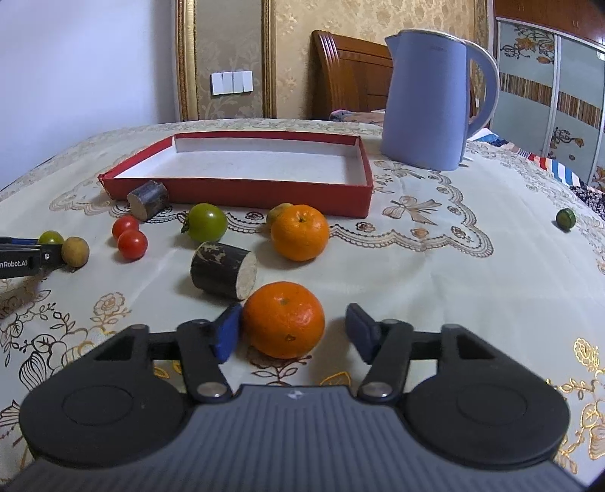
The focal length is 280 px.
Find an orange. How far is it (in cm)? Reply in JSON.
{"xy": [282, 316], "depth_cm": 13.4}
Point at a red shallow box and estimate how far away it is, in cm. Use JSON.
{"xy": [255, 170], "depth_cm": 37.2}
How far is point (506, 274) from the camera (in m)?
0.197
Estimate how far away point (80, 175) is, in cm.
40.9
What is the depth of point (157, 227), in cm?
26.0
